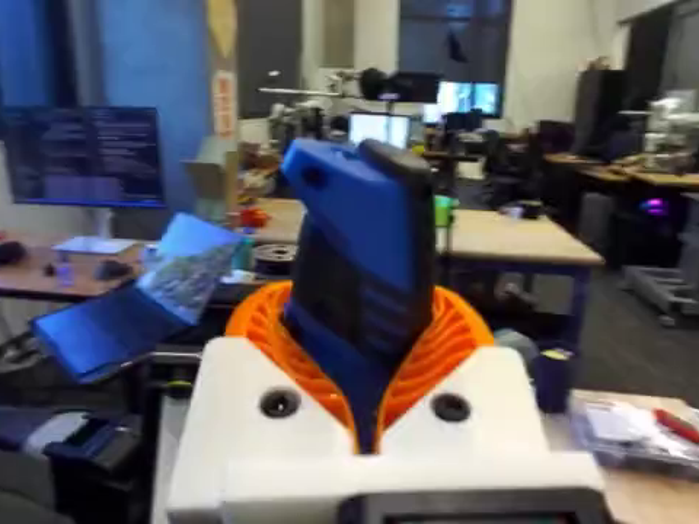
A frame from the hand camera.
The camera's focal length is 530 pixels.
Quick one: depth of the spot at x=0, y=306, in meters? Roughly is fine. 2.58 m
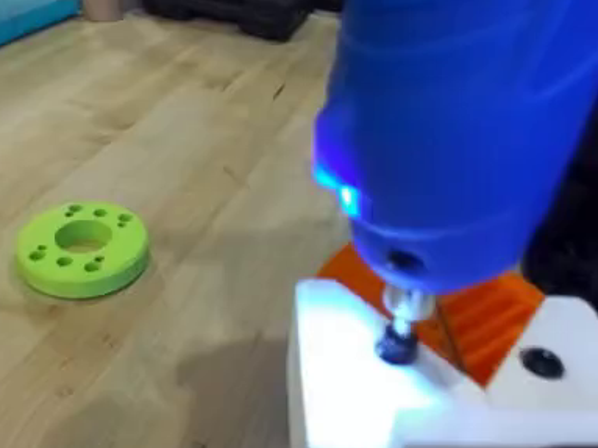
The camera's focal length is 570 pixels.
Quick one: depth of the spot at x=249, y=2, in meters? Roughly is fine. 0.82 m
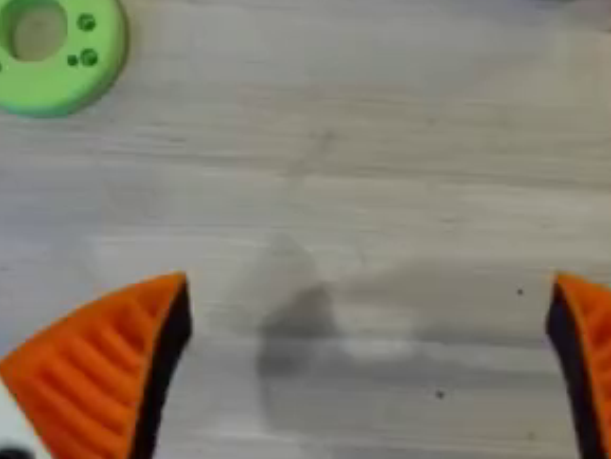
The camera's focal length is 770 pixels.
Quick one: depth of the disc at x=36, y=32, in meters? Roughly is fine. 0.44 m
